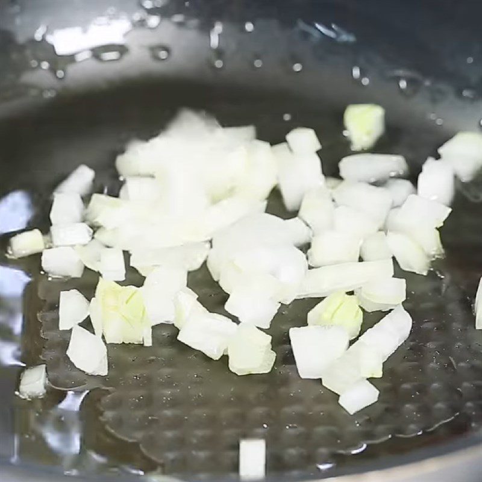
Please tell me how long the diced onion cube seen at (372, 167) is. (Unit: mm) Reply in plain English. Answer: The overall length of the diced onion cube seen at (372, 167) works out to 17 mm.
Depth to the diced onion cube seen at (372, 167), please. (Unit: mm) Reply in plain English. Answer: From the lens, the diced onion cube seen at (372, 167) is about 328 mm away.
I'm curious how wide the diced onion cube seen at (372, 167) is. (Unit: mm) Reply in plain English. Answer: The true width of the diced onion cube seen at (372, 167) is 7 mm.
open gripper how much for the white onion piece seen at (343, 277) (mm)? Reply in plain English. Answer: The physical width of the white onion piece seen at (343, 277) comes out to 6 mm.
